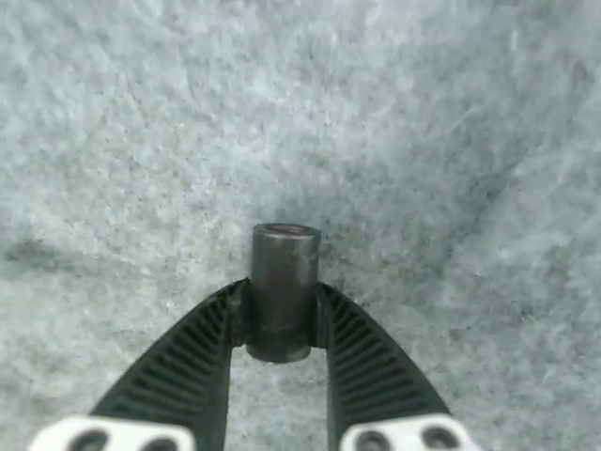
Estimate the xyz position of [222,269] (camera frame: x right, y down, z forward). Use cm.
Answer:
(-2.6, 1.3, 12.6)

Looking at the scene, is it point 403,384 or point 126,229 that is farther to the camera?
point 126,229

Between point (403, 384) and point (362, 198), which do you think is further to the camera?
point (362, 198)

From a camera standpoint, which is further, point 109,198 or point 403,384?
point 109,198

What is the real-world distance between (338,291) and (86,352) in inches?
3.12

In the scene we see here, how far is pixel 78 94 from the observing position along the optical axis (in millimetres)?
117

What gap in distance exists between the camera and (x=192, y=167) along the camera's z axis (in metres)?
0.121

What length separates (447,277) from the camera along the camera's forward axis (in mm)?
127

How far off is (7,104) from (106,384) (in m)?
0.086

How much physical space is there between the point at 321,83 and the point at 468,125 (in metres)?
0.043

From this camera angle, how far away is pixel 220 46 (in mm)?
115

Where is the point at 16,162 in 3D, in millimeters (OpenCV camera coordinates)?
(-83, -18, 120)

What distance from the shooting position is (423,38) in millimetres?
116

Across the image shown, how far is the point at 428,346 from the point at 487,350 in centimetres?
1.8

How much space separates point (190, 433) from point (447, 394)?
3.47 inches

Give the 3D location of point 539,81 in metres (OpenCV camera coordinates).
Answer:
(0.064, -0.040, 0.118)

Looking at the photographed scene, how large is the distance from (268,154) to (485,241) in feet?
0.225

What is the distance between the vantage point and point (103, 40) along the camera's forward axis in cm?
11.5

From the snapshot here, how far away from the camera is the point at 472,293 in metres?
0.127

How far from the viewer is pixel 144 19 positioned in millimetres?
114

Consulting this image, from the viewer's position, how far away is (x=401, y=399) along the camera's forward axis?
0.082m
